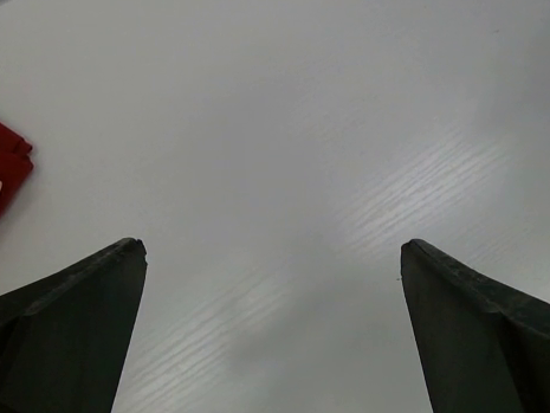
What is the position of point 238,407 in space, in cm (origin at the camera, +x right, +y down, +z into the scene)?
(-2.3, 12.9, 30.0)

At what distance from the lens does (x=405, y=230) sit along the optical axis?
12.70 inches

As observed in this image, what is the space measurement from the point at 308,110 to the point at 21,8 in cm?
24.7

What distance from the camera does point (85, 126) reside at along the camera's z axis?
34.8 cm

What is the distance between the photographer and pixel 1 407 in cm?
8.0

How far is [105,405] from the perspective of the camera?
122mm

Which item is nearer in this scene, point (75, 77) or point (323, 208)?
point (323, 208)

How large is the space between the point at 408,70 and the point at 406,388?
229 millimetres

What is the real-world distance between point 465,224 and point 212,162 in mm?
186

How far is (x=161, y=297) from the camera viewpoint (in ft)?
1.042

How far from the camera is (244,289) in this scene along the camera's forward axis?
1.040ft

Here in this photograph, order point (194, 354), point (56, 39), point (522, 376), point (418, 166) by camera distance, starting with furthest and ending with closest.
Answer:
point (56, 39) → point (418, 166) → point (194, 354) → point (522, 376)

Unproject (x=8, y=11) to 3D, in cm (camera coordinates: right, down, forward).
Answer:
(-21.4, -15.7, 37.3)

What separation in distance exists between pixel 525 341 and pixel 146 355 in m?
0.279

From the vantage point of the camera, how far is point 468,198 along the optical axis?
0.326 m

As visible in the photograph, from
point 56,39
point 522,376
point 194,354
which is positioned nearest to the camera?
point 522,376

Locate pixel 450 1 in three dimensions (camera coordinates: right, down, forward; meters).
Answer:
(0.142, -0.165, 0.363)

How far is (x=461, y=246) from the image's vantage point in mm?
319

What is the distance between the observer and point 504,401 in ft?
0.261

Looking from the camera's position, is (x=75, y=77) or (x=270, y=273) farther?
(x=75, y=77)

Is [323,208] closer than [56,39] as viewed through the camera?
Yes

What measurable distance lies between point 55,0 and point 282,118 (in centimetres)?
21.2

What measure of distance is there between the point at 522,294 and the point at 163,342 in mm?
259
